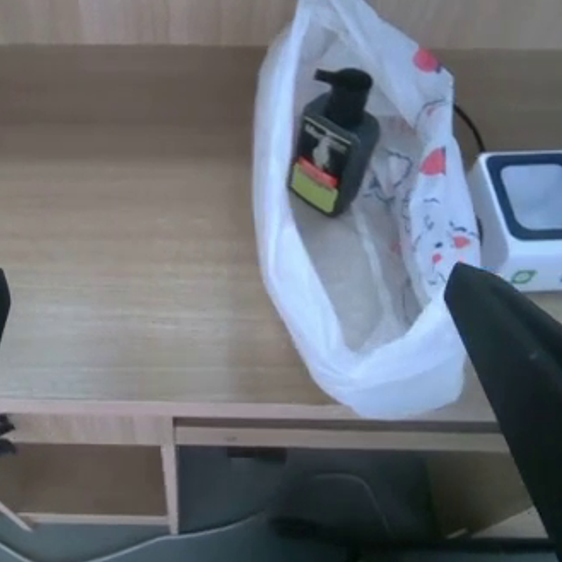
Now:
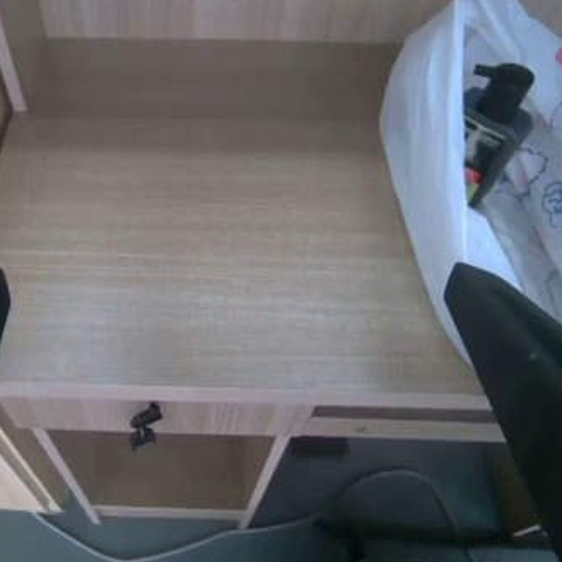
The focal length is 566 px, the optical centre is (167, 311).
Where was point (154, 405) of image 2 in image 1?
[2, 417]
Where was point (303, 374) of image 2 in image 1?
[142, 385]
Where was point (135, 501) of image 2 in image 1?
[60, 508]
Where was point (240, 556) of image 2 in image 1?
[170, 561]
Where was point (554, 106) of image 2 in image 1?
[416, 110]
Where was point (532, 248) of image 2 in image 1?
[392, 254]
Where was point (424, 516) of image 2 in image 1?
[358, 520]
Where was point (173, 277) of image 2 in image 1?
[26, 287]
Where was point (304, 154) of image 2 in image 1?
[179, 161]
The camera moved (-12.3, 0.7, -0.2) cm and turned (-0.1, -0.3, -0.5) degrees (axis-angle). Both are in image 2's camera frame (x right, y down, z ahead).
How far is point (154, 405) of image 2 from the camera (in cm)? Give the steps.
Same point in image 1: (2, 417)
Lens distortion: small
Corrected for the turn = (2, 417) rotated by (0.1, 0.3, 0.5) degrees = (4, 414)
Disparity in x = 4 − 154 = -150 px
Pixels from centre = 4 − 167 = -163 px
Depth = (focal length × move right − pixels from centre × move ahead) / disparity = (566 × (-12.3) − (-163) × (-0.2)) / (-150) = (-6961.8 − 32.6) / (-150) = -6994.4 / (-150) = 46.6 cm
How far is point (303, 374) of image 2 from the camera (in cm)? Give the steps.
Same point in image 1: (142, 385)
Lens distortion: small
Corrected for the turn = (142, 385) rotated by (0.1, 0.3, 0.5) degrees = (144, 384)
Disparity in x = 144 − 303 = -159 px
Pixels from centre = 144 − 167 = -23 px
Depth = (focal length × move right − pixels from centre × move ahead) / disparity = (566 × (-12.3) − (-23) × (-0.2)) / (-159) = (-6961.8 − 4.6) / (-159) = -6966.4 / (-159) = 43.8 cm
